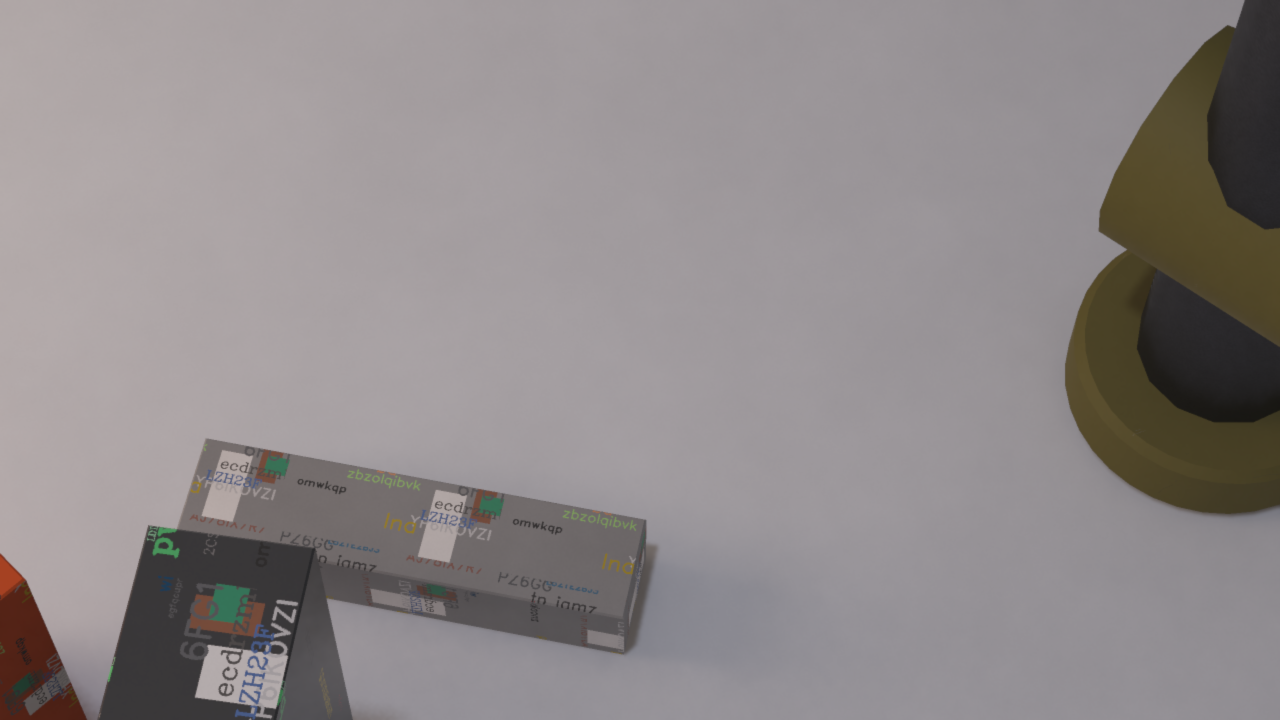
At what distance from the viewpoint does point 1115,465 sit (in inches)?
45.03

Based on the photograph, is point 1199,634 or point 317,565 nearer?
point 317,565

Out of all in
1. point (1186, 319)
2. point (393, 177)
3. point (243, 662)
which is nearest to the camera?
point (243, 662)

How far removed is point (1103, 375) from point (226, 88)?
0.417 meters

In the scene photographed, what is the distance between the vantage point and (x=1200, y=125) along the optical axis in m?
1.012

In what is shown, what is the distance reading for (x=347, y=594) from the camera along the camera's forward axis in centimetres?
111.3

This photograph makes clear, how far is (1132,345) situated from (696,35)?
0.260m

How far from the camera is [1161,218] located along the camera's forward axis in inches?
40.36

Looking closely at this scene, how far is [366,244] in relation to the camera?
1207 mm

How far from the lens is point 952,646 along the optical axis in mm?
1113

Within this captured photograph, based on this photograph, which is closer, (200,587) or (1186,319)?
(200,587)

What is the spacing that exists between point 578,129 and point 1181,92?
0.319m

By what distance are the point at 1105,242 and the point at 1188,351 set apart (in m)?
0.126

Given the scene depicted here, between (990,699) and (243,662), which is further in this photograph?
(990,699)

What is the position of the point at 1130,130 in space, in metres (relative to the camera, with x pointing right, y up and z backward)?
(0.222, 0.104, -1.240)

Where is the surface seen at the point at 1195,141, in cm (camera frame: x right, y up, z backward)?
(20.5, 8.1, -101.1)

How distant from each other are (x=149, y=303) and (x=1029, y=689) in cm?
41.1

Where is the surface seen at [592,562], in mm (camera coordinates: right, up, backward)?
(-19, -81, -1091)

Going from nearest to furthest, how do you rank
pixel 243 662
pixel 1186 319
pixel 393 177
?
pixel 243 662 → pixel 1186 319 → pixel 393 177

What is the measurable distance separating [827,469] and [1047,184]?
0.581 ft

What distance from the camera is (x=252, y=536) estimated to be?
1.095 metres

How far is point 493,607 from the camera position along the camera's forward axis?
1.095 m

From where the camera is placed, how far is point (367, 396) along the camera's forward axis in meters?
1.169
